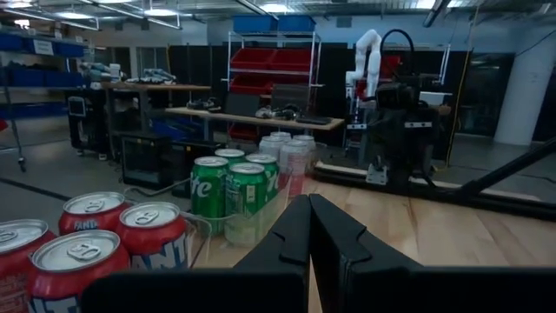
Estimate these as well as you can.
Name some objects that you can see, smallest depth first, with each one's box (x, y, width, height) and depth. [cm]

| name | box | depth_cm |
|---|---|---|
| red soda can | [27, 230, 102, 83] | 19.5 |
| red soda can | [116, 202, 72, 68] | 25.2 |
| red soda can | [58, 192, 71, 43] | 27.6 |
| green soda can | [224, 163, 44, 83] | 41.4 |
| green soda can | [190, 156, 38, 79] | 43.6 |
| green soda can | [246, 154, 33, 49] | 48.4 |
| green soda can | [215, 149, 30, 18] | 49.8 |
| wooden workbench | [195, 178, 361, 134] | 53.2 |
| wooden workbench | [165, 108, 179, 22] | 270.0 |
| wooden workbench | [101, 82, 110, 9] | 328.3 |
| red plastic bin | [270, 49, 41, 23] | 356.3 |
| red plastic bin | [231, 48, 44, 22] | 361.2 |
| blue plastic bin | [9, 69, 35, 18] | 363.9 |
| red plastic bin | [230, 74, 42, 21] | 365.7 |
| blue plastic bin | [278, 15, 37, 17] | 389.2 |
| blue plastic bin | [44, 71, 30, 16] | 397.1 |
| blue plastic bin | [233, 15, 44, 18] | 401.3 |
| blue plastic bin | [56, 43, 28, 14] | 408.8 |

